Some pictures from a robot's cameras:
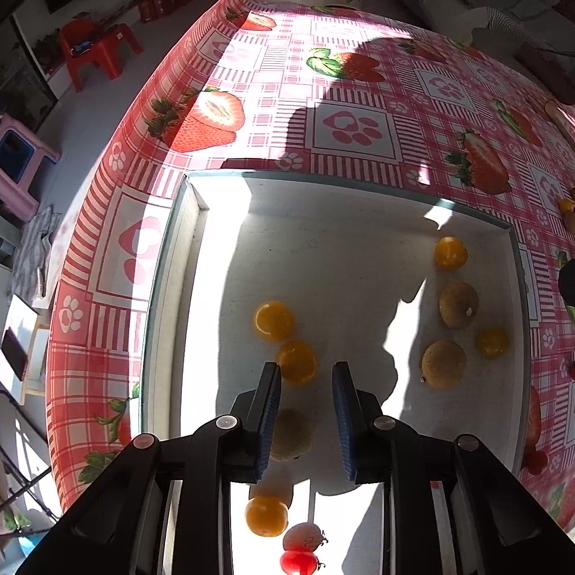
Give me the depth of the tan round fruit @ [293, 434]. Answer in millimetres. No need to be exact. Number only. 115
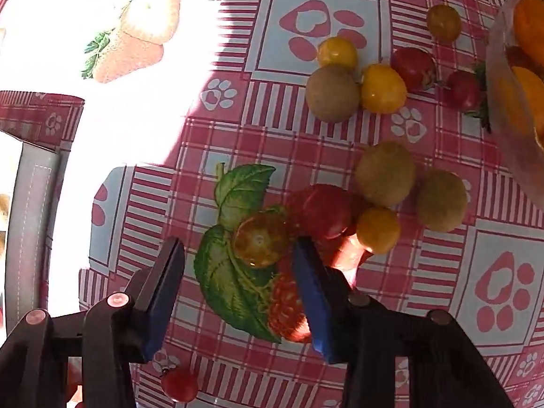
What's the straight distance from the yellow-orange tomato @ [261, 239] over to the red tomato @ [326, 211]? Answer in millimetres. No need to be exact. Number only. 28
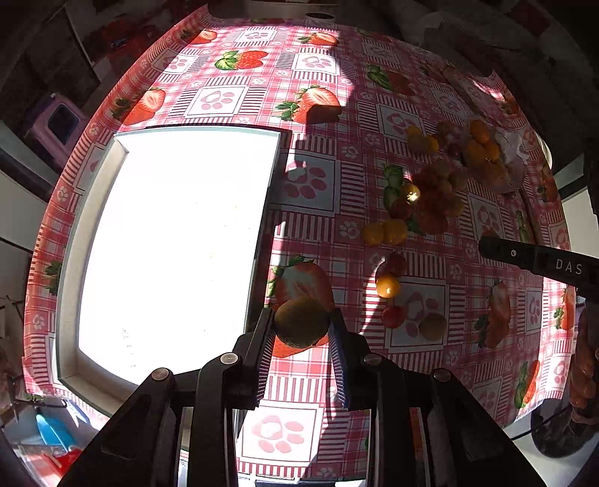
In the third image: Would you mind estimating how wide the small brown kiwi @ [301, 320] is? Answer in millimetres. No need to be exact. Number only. 28
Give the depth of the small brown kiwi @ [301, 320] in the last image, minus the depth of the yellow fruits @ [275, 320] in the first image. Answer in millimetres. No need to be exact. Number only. -22
